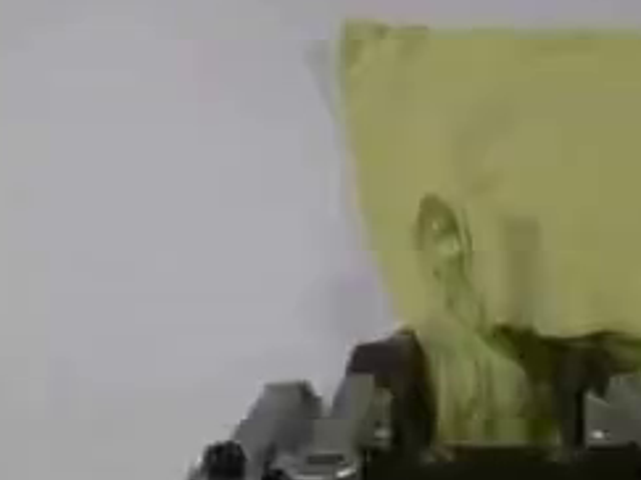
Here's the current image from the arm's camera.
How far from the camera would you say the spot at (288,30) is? About 378 millimetres.
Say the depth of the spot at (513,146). About 294 millimetres.
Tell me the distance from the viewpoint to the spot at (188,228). About 268 millimetres.
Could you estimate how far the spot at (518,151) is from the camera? About 291 millimetres.
